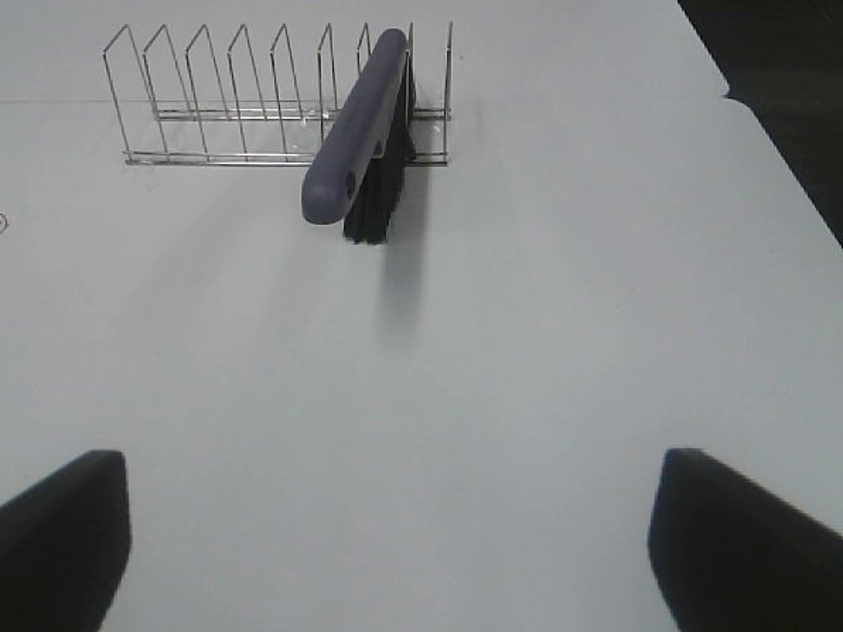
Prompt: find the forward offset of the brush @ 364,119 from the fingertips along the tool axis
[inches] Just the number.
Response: 15.2

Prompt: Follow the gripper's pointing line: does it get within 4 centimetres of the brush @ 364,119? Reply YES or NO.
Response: YES.

